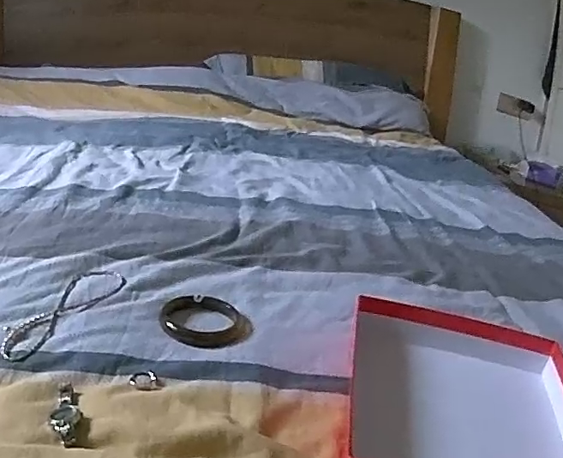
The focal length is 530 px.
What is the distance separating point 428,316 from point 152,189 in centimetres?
50.4

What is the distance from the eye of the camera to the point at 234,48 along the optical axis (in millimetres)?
1918

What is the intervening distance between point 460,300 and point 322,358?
22.5 centimetres

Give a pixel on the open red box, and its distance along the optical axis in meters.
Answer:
(470, 416), 0.397 meters

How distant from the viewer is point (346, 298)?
21.52 inches

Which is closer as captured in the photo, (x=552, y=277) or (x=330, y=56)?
(x=552, y=277)

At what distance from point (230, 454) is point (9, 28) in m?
2.05

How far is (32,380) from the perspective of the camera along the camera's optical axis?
0.35 meters

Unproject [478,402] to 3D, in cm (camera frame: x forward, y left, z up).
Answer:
(41.5, -17.5, -13.6)

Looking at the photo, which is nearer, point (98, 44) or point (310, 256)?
point (310, 256)

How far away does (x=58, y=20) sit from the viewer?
182.6cm

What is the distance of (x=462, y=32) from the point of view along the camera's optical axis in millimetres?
1998

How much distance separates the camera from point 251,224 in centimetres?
71.8

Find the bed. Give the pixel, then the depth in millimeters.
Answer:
[145, 163], 971 millimeters

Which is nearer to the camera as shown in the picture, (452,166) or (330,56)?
(452,166)

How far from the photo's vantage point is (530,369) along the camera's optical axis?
466mm

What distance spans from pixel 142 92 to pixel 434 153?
87.2cm

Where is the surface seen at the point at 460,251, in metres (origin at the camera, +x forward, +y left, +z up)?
(0.736, -0.259, -0.020)

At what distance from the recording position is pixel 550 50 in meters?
2.02
